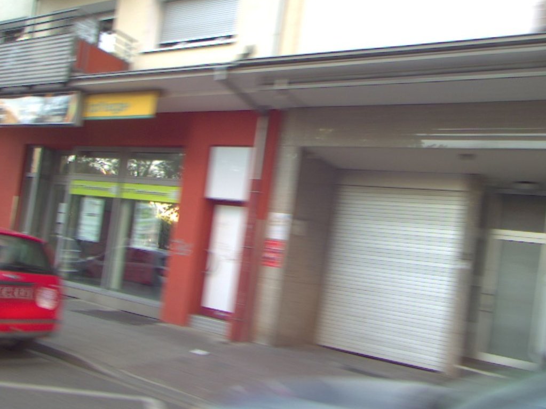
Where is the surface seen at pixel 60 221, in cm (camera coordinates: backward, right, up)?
(-1264, -500, -40)

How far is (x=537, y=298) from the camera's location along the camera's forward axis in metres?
8.84

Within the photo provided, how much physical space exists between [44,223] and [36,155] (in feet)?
5.28

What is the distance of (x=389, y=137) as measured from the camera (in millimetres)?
7958

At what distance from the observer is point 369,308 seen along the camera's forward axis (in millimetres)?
9279

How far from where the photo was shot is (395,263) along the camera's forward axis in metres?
9.18

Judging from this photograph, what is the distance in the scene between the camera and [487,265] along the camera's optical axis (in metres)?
9.34

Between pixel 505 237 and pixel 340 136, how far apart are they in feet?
11.8

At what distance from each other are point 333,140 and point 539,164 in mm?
3044

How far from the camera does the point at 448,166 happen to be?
8379mm

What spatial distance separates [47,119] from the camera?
10333mm

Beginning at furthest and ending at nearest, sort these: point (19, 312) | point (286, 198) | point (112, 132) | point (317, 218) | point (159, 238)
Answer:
1. point (112, 132)
2. point (159, 238)
3. point (317, 218)
4. point (286, 198)
5. point (19, 312)

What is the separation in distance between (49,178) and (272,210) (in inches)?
264

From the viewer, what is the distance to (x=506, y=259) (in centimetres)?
921

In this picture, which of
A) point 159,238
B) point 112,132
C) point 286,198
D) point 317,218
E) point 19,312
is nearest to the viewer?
point 19,312

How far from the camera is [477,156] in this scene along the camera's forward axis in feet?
24.5

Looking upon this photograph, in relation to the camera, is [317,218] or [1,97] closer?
[317,218]

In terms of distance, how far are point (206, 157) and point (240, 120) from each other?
2.99 feet

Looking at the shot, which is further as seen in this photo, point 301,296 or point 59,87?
point 59,87

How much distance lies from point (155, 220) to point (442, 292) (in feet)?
18.2

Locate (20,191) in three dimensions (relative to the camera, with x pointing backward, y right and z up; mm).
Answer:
(-12785, -5982, 268)

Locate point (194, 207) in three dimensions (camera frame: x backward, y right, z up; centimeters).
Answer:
(-961, -142, -6)

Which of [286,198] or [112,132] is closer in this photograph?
[286,198]
